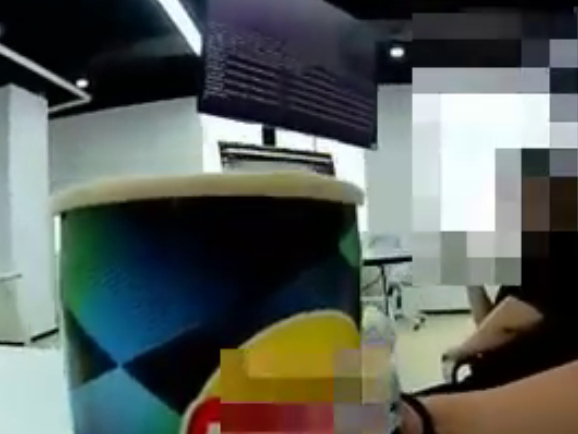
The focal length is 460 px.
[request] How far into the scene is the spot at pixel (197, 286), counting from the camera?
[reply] Somewhere near 7.0 cm.
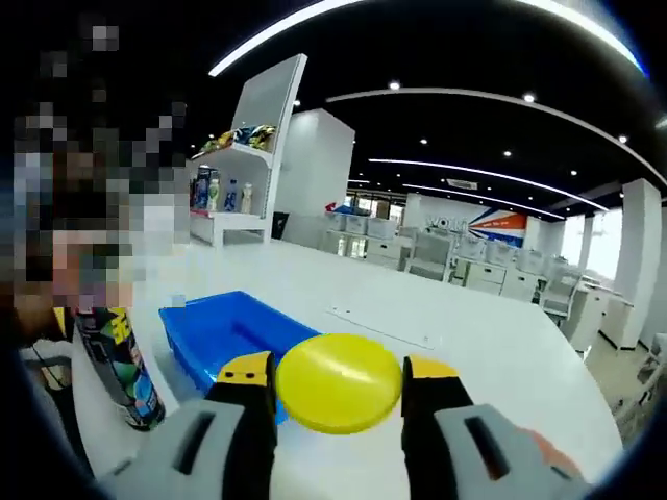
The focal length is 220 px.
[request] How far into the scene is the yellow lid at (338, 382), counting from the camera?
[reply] Somewhere near 8.8 cm.
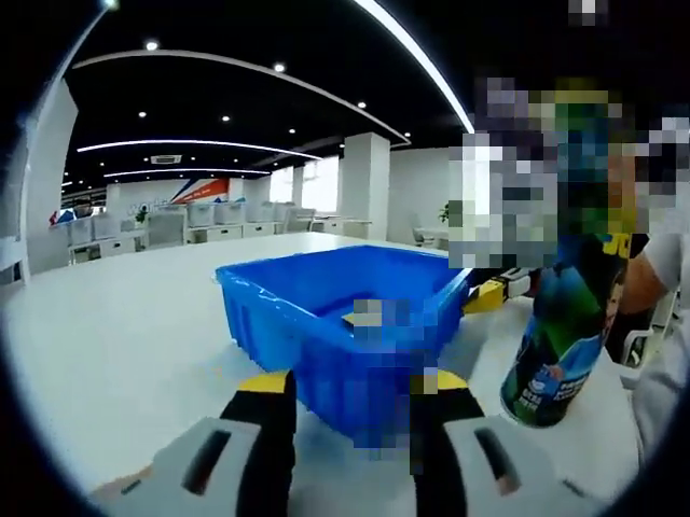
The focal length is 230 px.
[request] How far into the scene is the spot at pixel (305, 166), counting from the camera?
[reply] Somewhere near 572.8 cm.
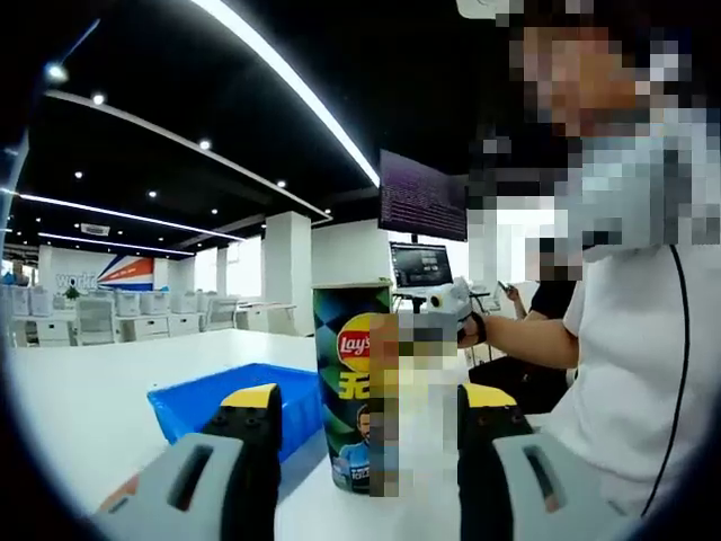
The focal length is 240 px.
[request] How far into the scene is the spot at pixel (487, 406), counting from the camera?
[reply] Somewhere near 7.6 cm.
